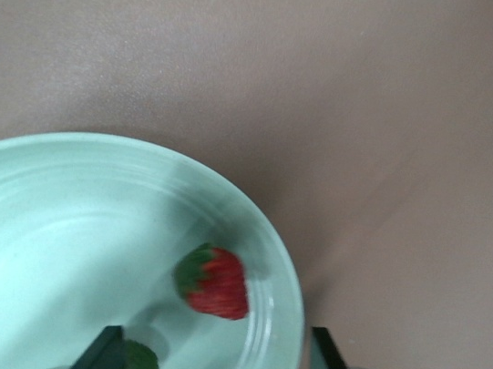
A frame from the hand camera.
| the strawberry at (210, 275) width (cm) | 3.2 |
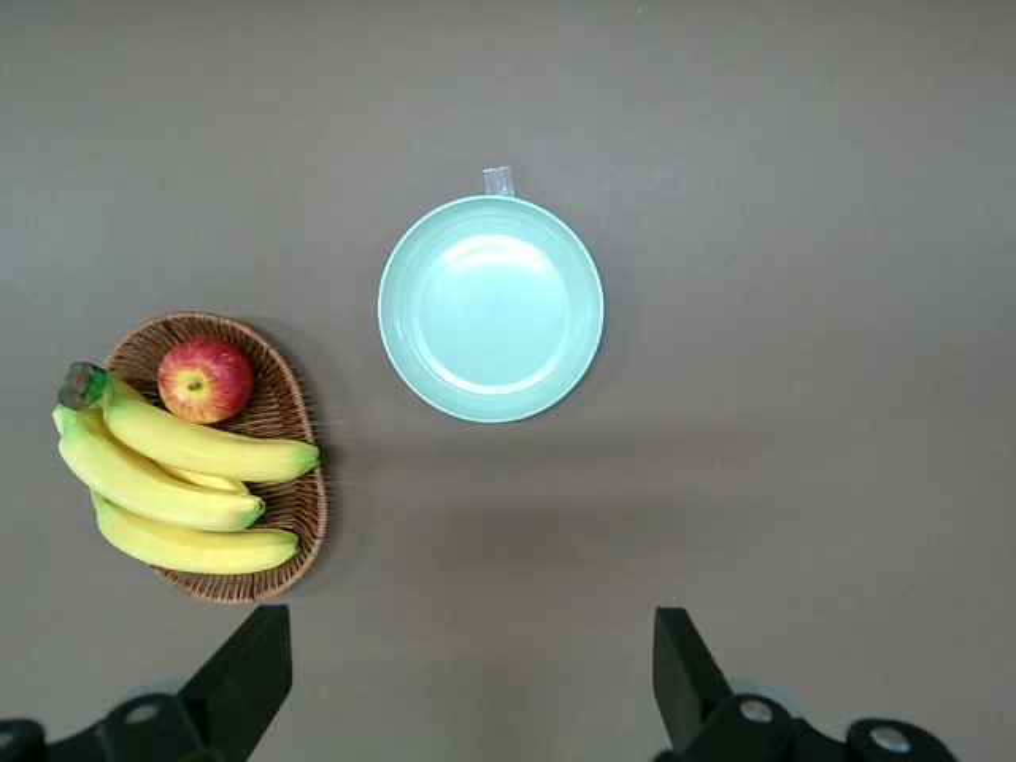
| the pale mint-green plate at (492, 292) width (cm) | 19.8 |
